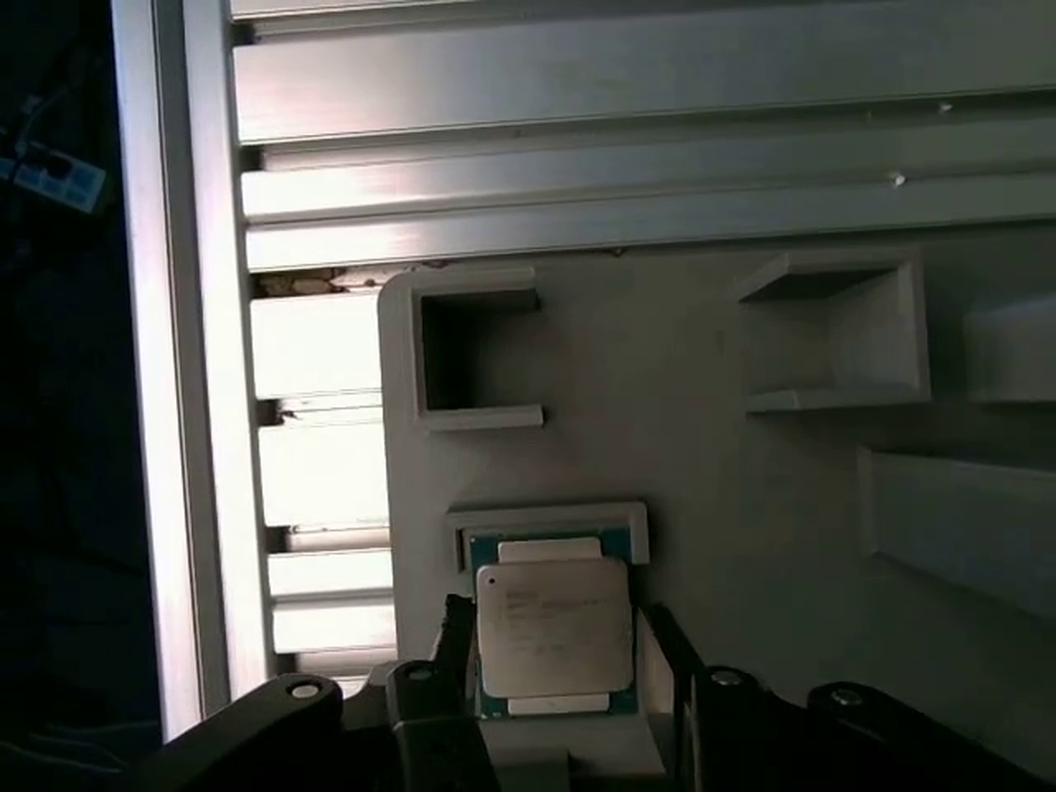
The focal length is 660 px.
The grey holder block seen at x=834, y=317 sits 19.1 cm from the camera.
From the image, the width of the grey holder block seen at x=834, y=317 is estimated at 5.0 cm.
